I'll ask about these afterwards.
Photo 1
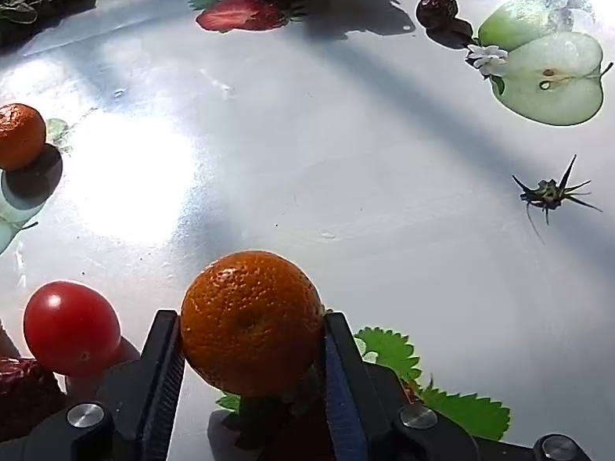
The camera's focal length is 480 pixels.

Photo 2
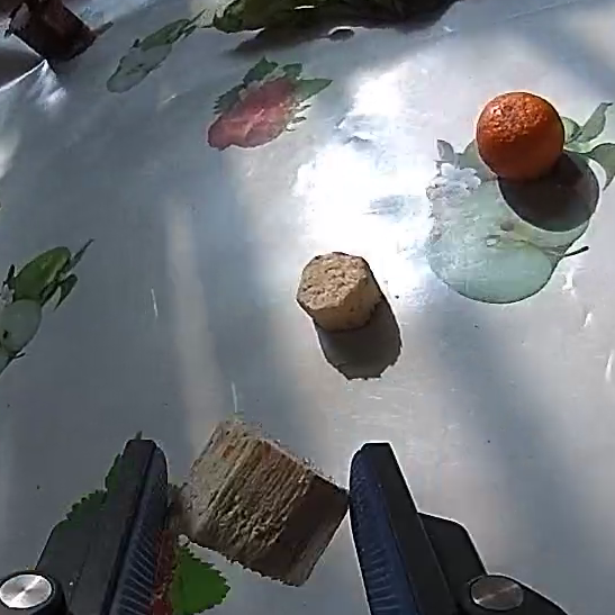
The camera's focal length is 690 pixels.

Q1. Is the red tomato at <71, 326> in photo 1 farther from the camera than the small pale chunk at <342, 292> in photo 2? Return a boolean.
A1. False

